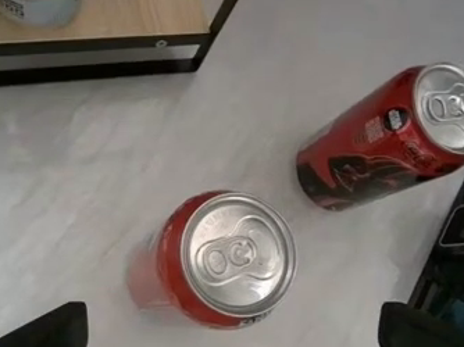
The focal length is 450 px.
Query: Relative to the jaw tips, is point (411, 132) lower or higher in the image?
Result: Point (411, 132) is higher in the image.
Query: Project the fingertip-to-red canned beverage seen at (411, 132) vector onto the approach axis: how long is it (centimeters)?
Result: 14.6 cm from the fingertips.
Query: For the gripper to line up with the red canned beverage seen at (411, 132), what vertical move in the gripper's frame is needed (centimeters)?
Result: Estimate: 2.9 cm up.
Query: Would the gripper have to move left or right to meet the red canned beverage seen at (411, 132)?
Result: My answer: right.
